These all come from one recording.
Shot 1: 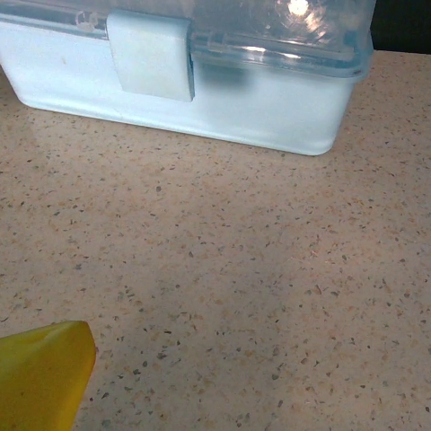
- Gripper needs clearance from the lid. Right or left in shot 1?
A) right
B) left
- B
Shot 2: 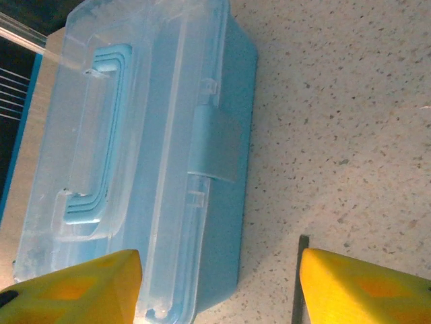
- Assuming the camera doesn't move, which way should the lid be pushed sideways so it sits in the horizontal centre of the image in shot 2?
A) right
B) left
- A
